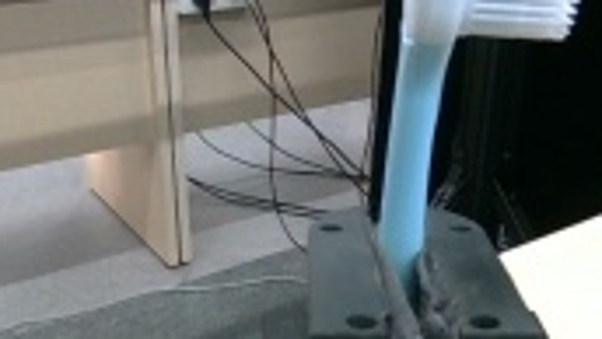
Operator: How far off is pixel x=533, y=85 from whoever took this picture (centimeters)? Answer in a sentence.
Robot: From the lens, pixel x=533, y=85 is about 141.7 centimeters away.
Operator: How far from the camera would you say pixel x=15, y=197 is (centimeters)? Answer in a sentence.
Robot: Pixel x=15, y=197 is at a depth of 217.8 centimeters.
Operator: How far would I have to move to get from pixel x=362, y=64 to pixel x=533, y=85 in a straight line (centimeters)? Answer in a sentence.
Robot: The 3D distance between pixel x=362, y=64 and pixel x=533, y=85 comes to 52.9 centimeters.
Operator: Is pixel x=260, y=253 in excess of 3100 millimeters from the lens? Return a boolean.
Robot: False
